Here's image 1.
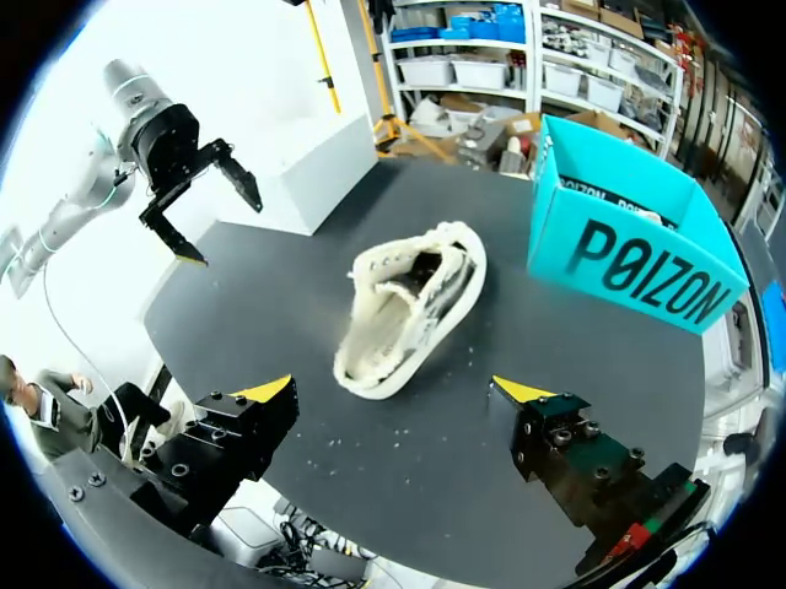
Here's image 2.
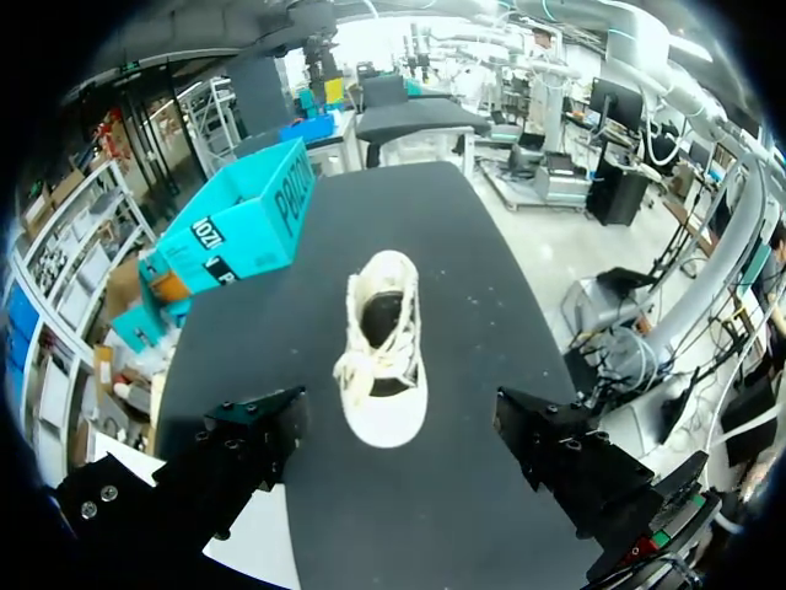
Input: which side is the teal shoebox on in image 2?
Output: left
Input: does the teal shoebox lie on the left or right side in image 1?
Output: right
